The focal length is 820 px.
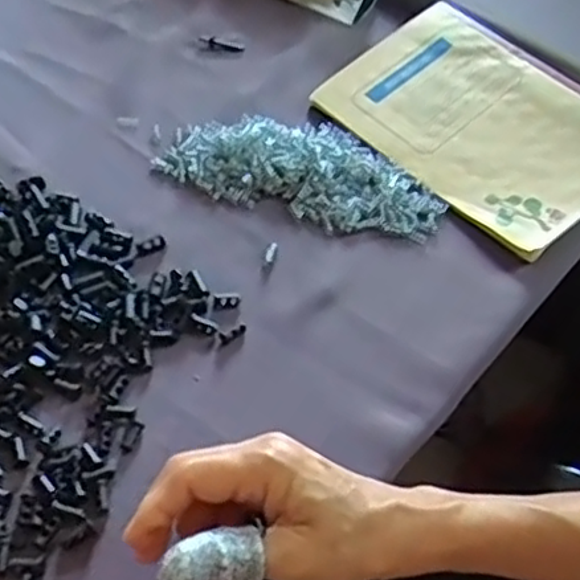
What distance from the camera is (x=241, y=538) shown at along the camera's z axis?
343mm

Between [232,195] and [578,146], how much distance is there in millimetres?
242

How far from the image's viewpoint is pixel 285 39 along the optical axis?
66.2 centimetres

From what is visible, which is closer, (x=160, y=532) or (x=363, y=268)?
(x=160, y=532)

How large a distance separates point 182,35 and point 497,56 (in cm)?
24.8

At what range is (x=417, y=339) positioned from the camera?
480 millimetres

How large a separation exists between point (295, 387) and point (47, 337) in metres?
0.144

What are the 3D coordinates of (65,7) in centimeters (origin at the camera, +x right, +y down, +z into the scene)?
(-18.6, -23.4, 69.4)

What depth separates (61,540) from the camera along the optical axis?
1.310 ft

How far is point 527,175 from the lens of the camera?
0.556 metres

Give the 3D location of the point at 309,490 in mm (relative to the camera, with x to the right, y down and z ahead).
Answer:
(8, 86, 348)

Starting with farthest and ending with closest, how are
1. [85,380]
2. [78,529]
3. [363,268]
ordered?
[363,268], [85,380], [78,529]

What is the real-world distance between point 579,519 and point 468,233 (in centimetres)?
21.8

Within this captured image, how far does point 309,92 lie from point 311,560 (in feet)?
1.284

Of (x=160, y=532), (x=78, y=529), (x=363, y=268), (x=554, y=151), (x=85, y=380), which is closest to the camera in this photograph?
(x=160, y=532)

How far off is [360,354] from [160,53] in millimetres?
311

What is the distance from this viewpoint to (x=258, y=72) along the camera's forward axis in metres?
0.632

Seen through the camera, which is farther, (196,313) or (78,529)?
(196,313)

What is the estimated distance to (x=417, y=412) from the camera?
449 millimetres

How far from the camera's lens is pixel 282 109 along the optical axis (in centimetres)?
61.2

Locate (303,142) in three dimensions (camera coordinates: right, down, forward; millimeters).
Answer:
(10, -101, 564)

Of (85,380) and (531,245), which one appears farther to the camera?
(531,245)

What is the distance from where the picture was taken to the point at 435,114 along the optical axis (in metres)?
0.593
